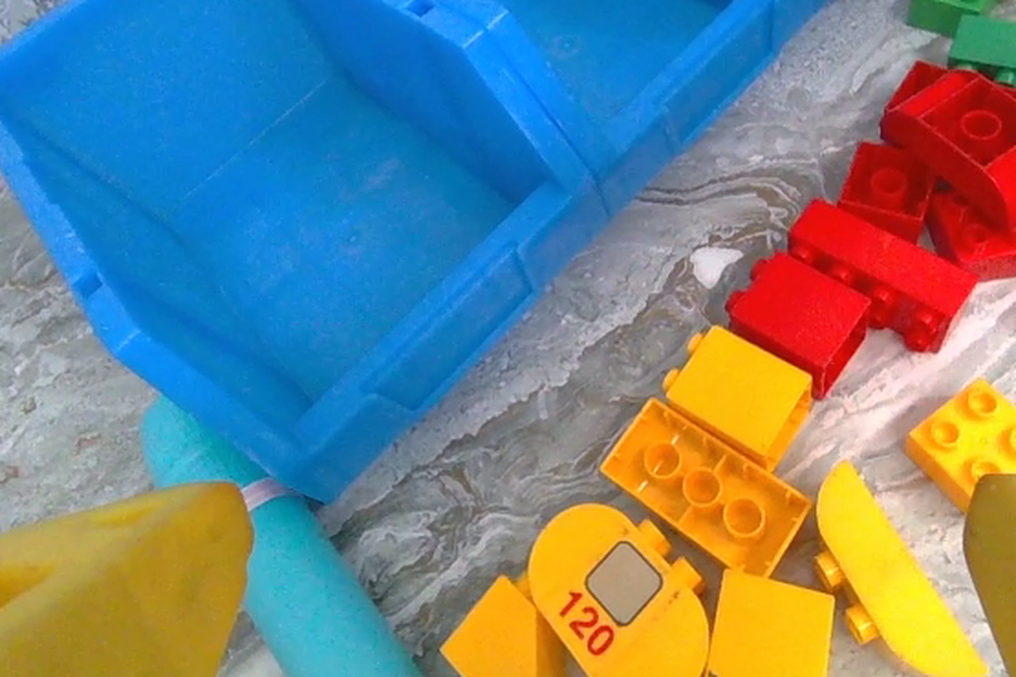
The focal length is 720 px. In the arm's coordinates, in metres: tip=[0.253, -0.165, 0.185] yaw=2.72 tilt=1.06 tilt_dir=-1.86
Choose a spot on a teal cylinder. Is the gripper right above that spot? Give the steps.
Teal cylinder: at (275, 599)
Spot straight below the gripper: (718, 639)
Error right in the picture ≈ -0.144 m
Error up in the picture ≈ 0.014 m
Picture right, in the arm's axes = (cos(yaw), sin(yaw)) = (cos(2.72), sin(2.72)) = (-0.912, 0.409)
Picture up, in the arm's axes = (-sin(yaw), cos(yaw)) = (-0.409, -0.912)
Move = error right × picture right + error up × picture up = -0.144 × (-0.912, 0.409) + 0.014 × (-0.409, -0.912) = (0.126, -0.072) m
Goal = tip + move = (0.253, -0.165) + (0.126, -0.072) = (0.379, -0.237) m
Distance to move = √(0.126² + (-0.072)²) = 0.145 m
Lined up (within 0.02 m)? 0.145 ≥ 0.02, so no
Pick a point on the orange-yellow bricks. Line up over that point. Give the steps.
Orange-yellow bricks: at (703, 478)
Spot straight below the gripper: (718, 639)
Error right in the picture ≈ -0.003 m
Error up in the picture ≈ 0.050 m
Picture right, in the arm's axes = (cos(yaw), sin(yaw)) = (cos(2.72), sin(2.72)) = (-0.912, 0.409)
Picture up, in the arm's axes = (-sin(yaw), cos(yaw)) = (-0.409, -0.912)
Move = error right × picture right + error up × picture up = -0.003 × (-0.912, 0.409) + 0.050 × (-0.409, -0.912) = (-0.018, -0.047) m
Goal = tip + move = (0.253, -0.165) + (-0.018, -0.047) = (0.235, -0.212) m
Distance to move = √((-0.018)² + (-0.047)²) = 0.050 m
Lined up before the move (within 0.02 m)? 0.050 ≥ 0.02, so no
